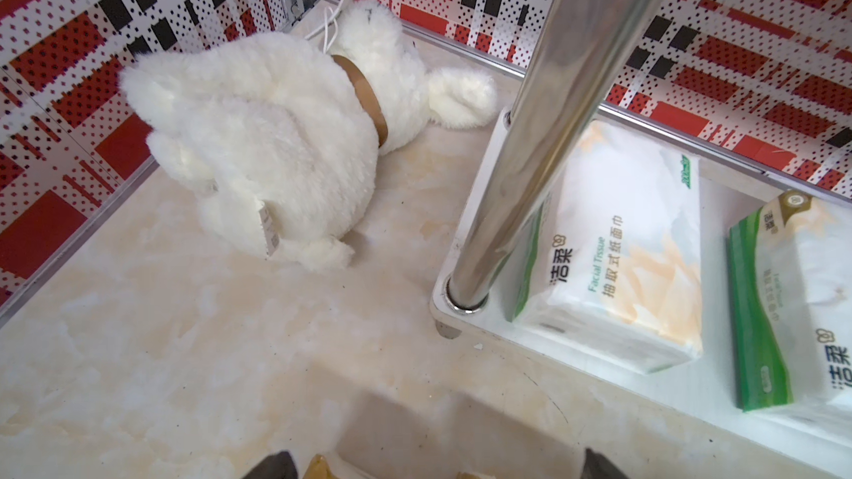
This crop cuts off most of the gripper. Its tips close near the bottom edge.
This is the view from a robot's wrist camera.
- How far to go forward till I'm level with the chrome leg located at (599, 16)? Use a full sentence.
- Along where the gripper points, the separation between its tips and the chrome leg located at (599, 16) is 3.0 centimeters.
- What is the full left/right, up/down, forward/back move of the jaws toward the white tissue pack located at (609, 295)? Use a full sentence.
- In gripper coordinates, the offset from the fingertips to the white tissue pack located at (609, 295) is 8.9 centimeters right, 0.5 centimeters up and 8.6 centimeters forward.
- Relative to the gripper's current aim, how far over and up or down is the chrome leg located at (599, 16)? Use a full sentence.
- The sideways and vertical offset from the gripper's axis to the chrome leg located at (599, 16) is 3.7 centimeters right and 10.3 centimeters up.
